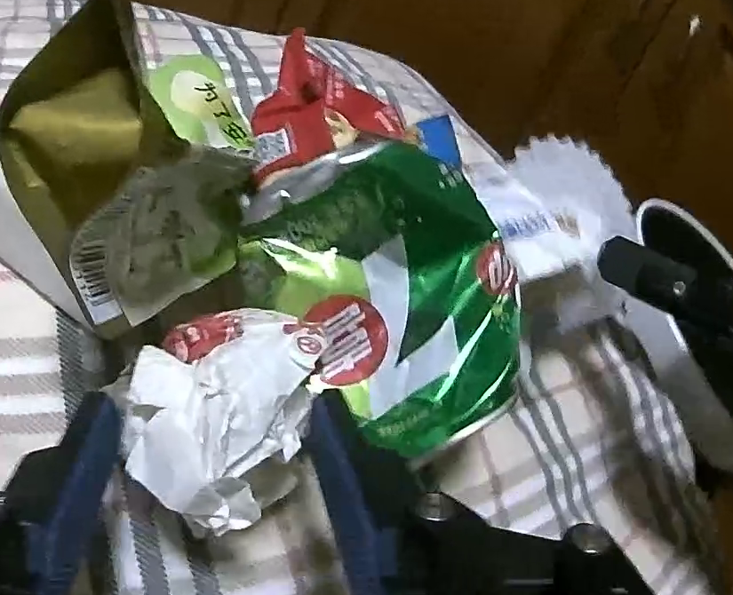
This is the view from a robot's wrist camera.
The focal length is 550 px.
Please determine how far apart pixel (26,292) and pixel (45,207) are. Give it in cm. 7.5
Would you say pixel (133,138) or the green foil bag at (412,303) is farther from the camera? green foil bag at (412,303)
What's the z-distance of the red wrapper at (314,107) from the camera in cm? 20.1
Where in the image do you see a crumpled white wrapper, and how far from the camera (in cm)? (217,427), 9.5 centimeters
